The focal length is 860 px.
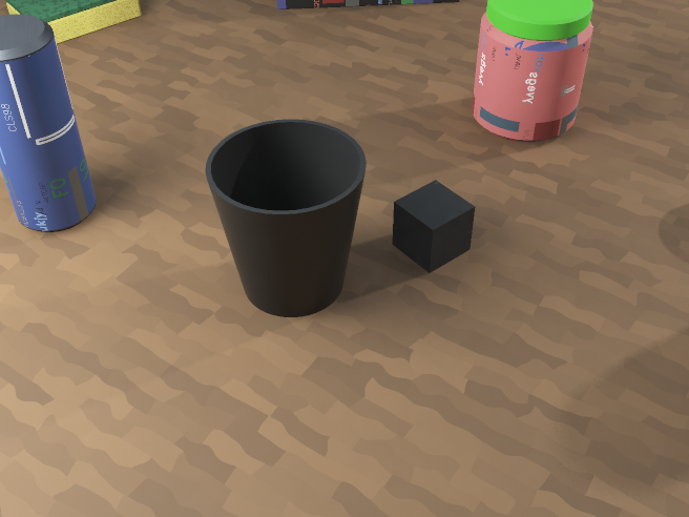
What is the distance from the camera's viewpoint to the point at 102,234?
0.571 metres

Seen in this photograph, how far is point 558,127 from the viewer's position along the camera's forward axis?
25.04 inches

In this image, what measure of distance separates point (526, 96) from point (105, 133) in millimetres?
316

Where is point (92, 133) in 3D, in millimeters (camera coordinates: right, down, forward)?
(-193, -95, 660)

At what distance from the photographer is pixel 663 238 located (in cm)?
56.4

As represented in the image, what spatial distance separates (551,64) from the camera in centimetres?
59.6

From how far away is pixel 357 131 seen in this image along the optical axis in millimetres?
658

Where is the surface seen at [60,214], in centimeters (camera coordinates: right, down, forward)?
(-18.5, -2.8, 56.2)

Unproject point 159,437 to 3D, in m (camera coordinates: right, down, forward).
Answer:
(-0.097, 0.093, 0.450)

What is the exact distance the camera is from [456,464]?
43.7cm

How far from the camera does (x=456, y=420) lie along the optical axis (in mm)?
457

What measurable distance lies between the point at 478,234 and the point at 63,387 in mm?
274

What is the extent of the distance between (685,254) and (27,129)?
41.5cm

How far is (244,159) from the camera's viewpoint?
508 mm

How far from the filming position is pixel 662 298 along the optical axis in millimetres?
523

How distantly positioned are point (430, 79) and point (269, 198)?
0.799ft

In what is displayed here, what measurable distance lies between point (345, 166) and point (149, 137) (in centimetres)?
21.6
